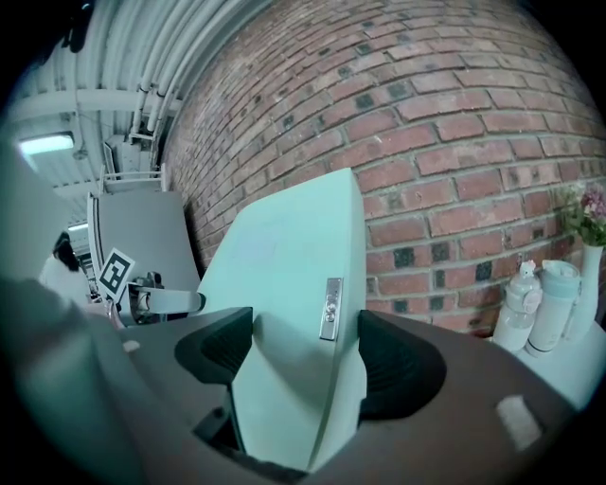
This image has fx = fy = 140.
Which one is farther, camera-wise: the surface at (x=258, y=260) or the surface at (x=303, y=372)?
That would be the surface at (x=258, y=260).
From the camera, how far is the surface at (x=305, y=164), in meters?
The camera is 0.33 m from the surface at (x=305, y=164).
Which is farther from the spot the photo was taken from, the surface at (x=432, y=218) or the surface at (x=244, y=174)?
My answer is the surface at (x=244, y=174).
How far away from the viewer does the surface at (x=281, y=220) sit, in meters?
The depth is 0.13 m.
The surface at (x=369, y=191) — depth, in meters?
Its depth is about 0.27 m.
